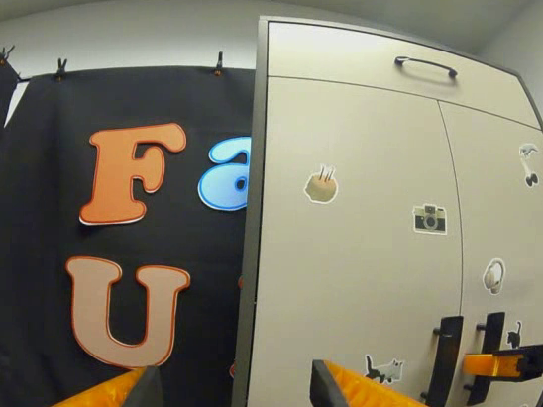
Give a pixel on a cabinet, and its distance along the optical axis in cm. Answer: x=353, y=277, 32.9 centimetres
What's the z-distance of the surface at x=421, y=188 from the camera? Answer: Close to 36.5 centimetres.
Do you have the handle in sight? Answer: yes
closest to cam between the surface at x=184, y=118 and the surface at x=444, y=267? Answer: The surface at x=444, y=267 is nearer.
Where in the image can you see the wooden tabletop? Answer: There isn't a wooden tabletop in this view.
